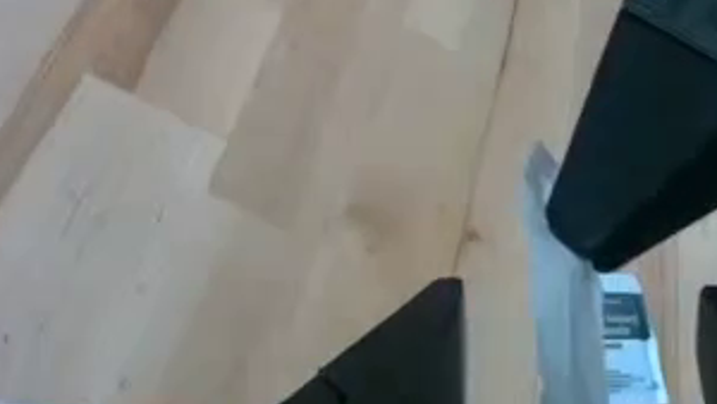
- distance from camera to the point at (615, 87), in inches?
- About 4.6 inches from the camera.
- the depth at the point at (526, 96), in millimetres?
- Around 337 millimetres.
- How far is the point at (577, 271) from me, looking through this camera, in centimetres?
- About 11.4 centimetres.
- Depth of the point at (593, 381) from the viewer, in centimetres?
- Roughly 10.4 centimetres.
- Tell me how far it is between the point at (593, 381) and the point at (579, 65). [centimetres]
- My estimate is 29.0 centimetres.
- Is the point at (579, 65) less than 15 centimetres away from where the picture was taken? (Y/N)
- N
